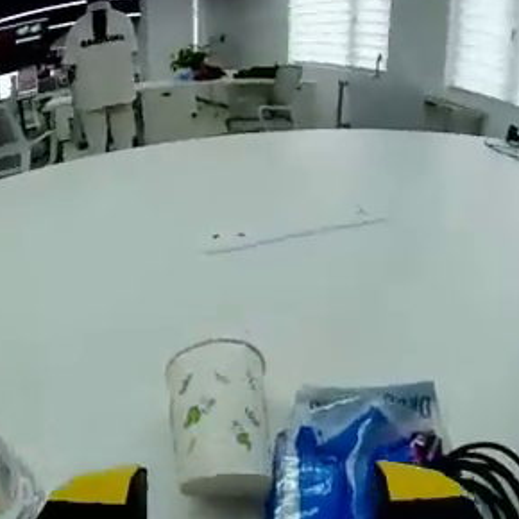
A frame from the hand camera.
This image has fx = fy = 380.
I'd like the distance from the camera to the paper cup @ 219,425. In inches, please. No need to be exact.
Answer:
8 inches
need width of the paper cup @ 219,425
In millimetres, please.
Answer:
54 millimetres
